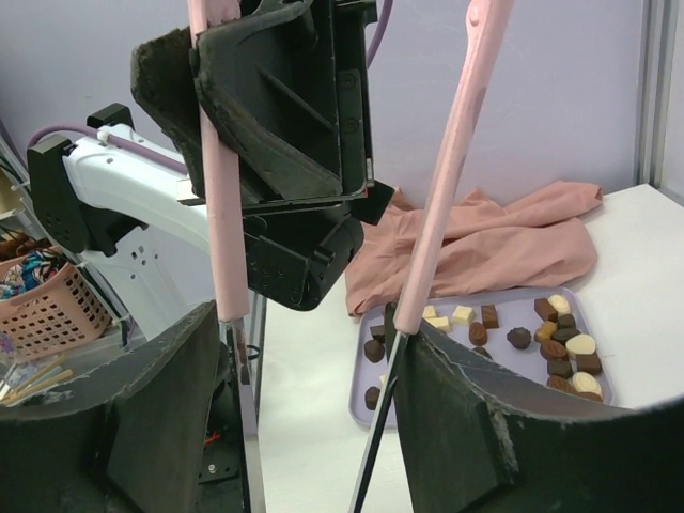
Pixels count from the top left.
Measure the straight-line distance from pixel (107, 492) to pixel (606, 385). Measure in inches.

23.7 in

How far would I have to move to get from pixel (397, 491) to pixel (330, 98) in a straight line (inches)?

18.5 in

Report the depth value at pixel (377, 337). Measure in inches.

27.3 in

Depth estimate for pixel (569, 103), please. Measure in inches.

30.7 in

